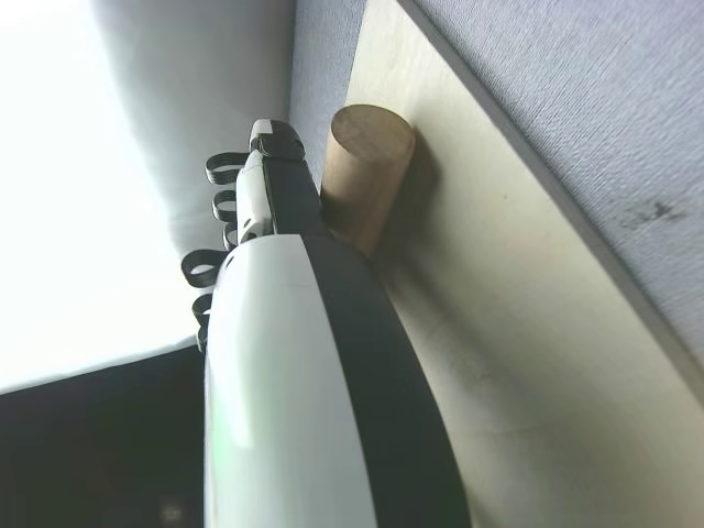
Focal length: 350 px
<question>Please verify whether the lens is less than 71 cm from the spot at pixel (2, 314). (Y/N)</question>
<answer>Y</answer>
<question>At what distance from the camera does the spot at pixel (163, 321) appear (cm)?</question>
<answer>41.9</answer>
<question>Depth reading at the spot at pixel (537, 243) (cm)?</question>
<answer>8.5</answer>
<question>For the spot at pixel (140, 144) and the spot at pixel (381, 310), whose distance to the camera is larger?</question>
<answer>spot at pixel (140, 144)</answer>
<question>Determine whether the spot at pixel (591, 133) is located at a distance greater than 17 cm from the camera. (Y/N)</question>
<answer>N</answer>
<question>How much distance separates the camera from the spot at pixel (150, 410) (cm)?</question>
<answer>48.3</answer>
